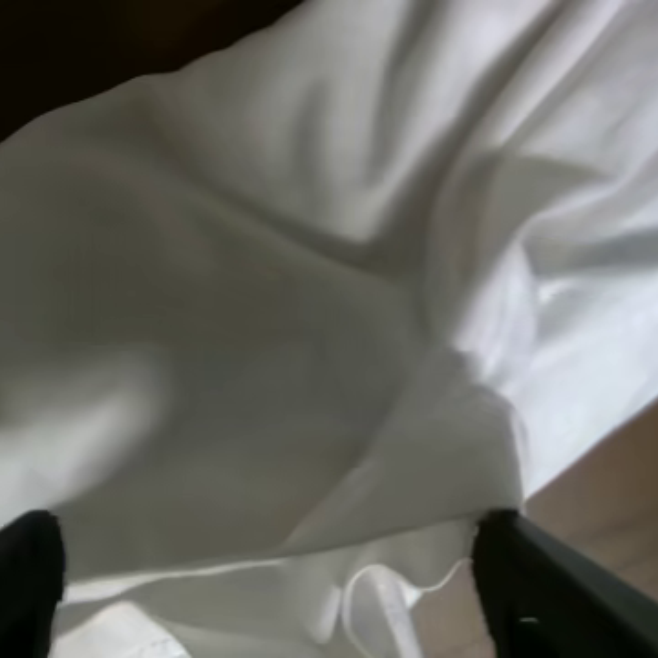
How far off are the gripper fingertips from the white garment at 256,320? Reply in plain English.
The white garment at 256,320 is 5.6 centimetres away.
